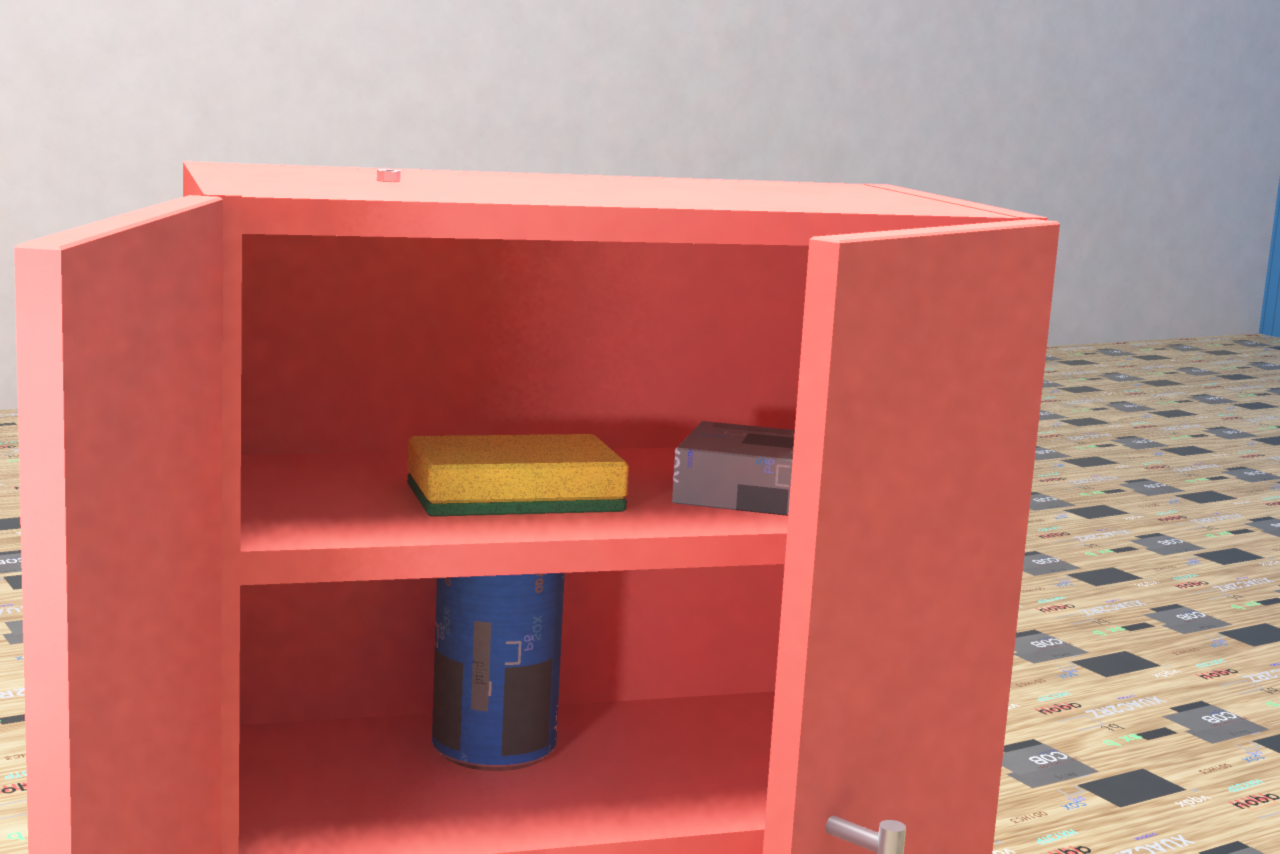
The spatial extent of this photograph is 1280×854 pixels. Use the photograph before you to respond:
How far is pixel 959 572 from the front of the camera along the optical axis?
0.782 metres

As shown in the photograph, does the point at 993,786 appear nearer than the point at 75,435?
No

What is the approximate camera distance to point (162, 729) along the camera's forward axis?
0.652 metres

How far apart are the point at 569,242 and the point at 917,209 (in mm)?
198

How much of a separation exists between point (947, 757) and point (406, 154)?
269.2cm

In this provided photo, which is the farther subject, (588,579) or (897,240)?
(588,579)

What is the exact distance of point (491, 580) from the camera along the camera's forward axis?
0.859 meters

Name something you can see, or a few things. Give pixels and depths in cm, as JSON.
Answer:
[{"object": "sponge", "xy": [516, 474], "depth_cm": 80.4}]

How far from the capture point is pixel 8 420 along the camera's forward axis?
2.954 metres

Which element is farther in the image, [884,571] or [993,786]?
[993,786]

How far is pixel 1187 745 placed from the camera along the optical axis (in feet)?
5.924

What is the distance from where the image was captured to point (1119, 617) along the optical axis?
87.41 inches

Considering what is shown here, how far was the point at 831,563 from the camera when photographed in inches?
27.38

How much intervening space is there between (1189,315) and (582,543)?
4.181m

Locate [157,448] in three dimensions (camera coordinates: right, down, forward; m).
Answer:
(-0.175, 0.008, 0.624)

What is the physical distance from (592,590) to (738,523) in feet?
0.579

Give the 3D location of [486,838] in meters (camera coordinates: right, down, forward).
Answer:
(-0.072, 0.194, 0.810)

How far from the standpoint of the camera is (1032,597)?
89.92 inches
